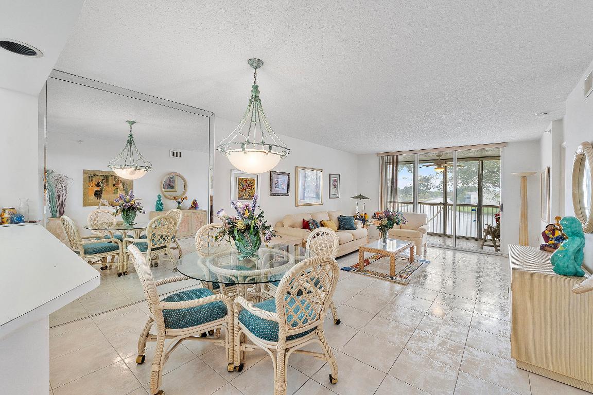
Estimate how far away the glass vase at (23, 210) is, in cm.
189.0
